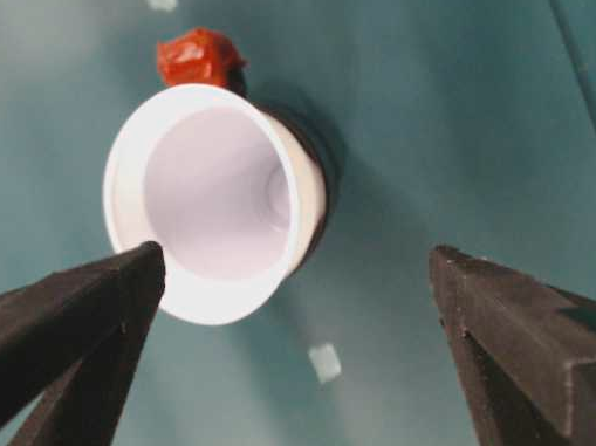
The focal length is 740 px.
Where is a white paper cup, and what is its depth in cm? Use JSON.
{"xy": [209, 178], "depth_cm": 29.8}
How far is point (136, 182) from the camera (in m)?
0.270
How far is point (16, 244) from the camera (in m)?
0.357
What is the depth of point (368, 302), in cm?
34.4
